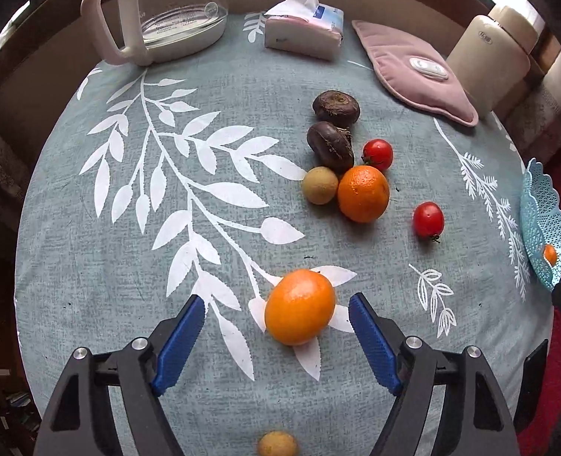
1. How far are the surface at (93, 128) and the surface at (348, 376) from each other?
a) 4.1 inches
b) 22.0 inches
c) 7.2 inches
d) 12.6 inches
d)
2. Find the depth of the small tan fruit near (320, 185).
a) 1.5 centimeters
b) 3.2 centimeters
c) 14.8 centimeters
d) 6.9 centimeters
c)
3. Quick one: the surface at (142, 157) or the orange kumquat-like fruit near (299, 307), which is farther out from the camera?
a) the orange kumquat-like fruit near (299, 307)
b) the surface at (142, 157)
b)
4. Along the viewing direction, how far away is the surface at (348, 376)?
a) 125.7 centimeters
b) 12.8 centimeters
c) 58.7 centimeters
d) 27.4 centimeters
b)
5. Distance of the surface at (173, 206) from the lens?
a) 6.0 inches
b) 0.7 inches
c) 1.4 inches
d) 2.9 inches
a)
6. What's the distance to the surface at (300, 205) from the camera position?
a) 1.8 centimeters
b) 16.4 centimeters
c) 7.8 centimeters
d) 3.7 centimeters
b)
